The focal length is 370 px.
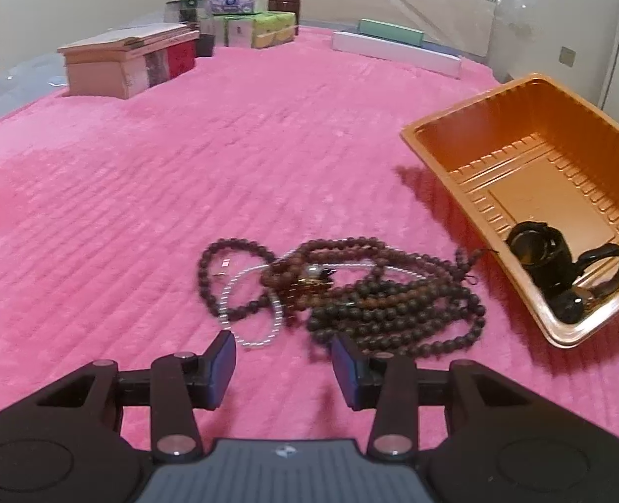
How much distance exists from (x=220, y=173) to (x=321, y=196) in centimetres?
9.9

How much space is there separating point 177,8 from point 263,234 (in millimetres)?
716

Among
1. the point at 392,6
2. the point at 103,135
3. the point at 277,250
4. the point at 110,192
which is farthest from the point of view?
the point at 392,6

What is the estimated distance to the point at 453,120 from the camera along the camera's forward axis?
352 mm

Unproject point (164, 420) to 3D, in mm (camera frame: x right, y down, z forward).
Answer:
(-29, 35, 66)

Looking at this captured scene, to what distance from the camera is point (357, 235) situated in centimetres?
28.3

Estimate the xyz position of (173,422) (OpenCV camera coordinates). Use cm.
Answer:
(-2.7, 3.5, 6.5)

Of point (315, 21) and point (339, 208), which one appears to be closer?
point (339, 208)

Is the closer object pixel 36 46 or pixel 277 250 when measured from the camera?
pixel 277 250

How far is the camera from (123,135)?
0.392 meters

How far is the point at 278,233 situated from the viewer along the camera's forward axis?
27.5 centimetres

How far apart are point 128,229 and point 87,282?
6.0cm

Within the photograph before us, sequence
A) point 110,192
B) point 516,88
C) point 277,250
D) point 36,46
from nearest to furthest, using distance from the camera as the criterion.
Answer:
1. point 277,250
2. point 110,192
3. point 516,88
4. point 36,46

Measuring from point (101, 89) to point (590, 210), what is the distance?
699 mm

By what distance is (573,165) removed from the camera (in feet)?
1.059

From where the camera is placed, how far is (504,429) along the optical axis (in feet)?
0.196

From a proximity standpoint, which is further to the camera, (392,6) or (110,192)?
(392,6)

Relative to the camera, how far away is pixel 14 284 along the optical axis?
202mm

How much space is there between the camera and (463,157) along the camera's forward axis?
37.3 cm

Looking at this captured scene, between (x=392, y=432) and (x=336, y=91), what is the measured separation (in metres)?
0.596

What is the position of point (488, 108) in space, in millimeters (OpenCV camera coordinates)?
(197, -155, 350)

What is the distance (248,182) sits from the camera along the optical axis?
325 millimetres
